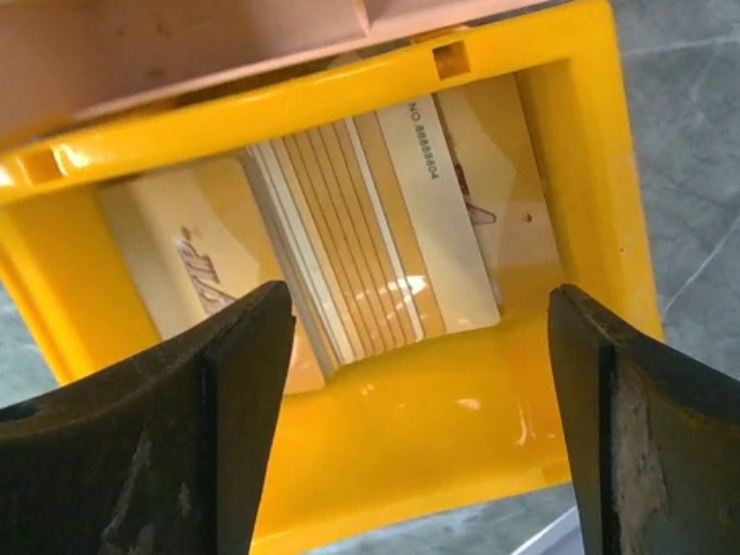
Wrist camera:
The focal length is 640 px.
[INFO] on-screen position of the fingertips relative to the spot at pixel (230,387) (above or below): above
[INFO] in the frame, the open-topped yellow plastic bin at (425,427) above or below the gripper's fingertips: below
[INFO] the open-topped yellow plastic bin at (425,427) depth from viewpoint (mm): 191
